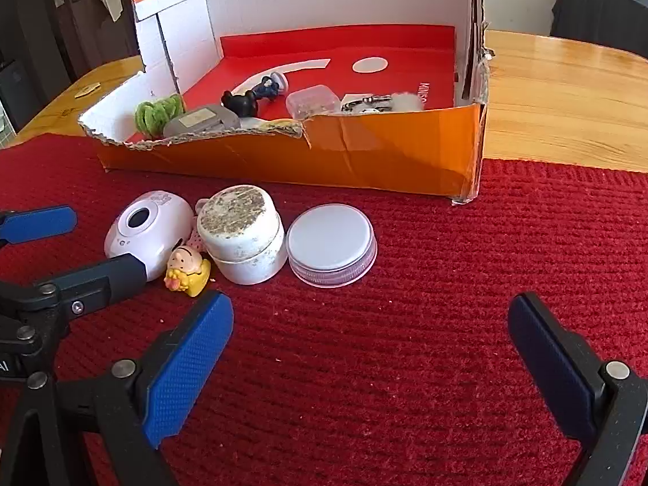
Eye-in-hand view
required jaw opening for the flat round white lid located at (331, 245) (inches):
1.4
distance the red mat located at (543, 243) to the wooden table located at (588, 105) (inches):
6.4
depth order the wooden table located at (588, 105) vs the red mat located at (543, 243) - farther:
wooden table
